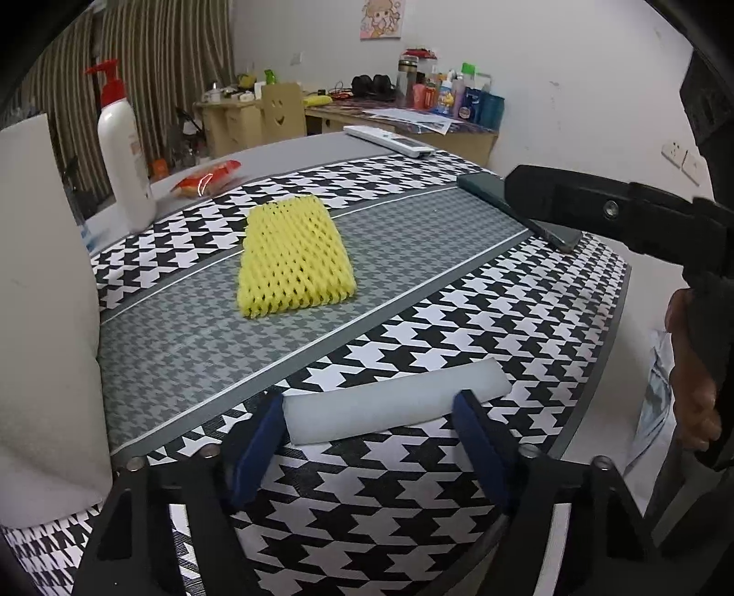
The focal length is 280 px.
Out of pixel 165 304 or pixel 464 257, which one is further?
pixel 464 257

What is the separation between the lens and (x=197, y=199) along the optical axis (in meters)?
0.238

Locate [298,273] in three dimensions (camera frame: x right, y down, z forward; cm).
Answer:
(-3.9, -2.5, 15.1)

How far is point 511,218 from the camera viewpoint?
25.8cm

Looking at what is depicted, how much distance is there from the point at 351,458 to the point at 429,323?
3.26 inches

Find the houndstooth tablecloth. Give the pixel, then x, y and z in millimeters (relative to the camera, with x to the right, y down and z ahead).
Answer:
(459,321), at (51, 1, 156)

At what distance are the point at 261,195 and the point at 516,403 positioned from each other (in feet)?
0.886

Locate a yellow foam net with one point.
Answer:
[296,259]

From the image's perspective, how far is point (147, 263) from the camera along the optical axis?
0.170 meters

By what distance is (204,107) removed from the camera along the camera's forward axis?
1.646m

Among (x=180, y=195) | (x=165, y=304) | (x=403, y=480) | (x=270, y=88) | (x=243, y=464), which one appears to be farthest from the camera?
(x=270, y=88)

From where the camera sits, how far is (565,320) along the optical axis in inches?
6.51

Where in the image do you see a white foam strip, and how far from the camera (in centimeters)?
[390,406], 11.6 centimeters

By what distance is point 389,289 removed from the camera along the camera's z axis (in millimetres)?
167

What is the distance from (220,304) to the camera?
149 mm

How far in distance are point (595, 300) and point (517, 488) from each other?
8.25 inches

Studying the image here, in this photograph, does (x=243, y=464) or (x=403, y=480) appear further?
(x=403, y=480)

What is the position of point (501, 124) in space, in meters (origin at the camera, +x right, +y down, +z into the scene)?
(0.499, -0.737, 0.793)

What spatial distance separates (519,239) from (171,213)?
342mm

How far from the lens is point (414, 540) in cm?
8.2
